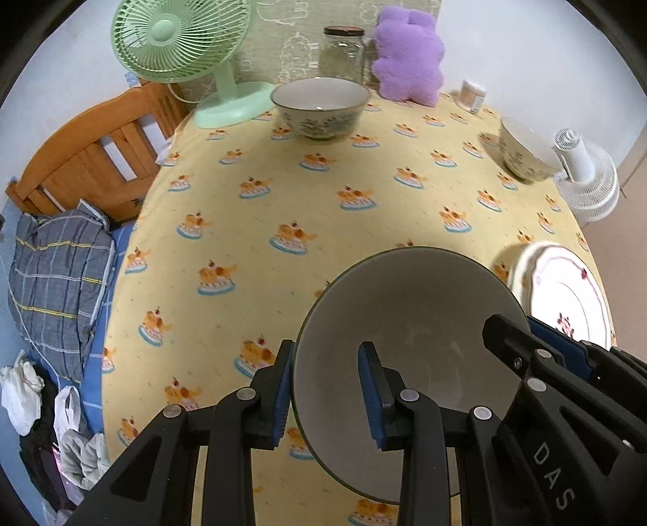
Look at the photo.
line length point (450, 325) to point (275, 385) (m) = 0.101
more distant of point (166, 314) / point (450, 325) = point (166, 314)
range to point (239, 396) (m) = 0.073
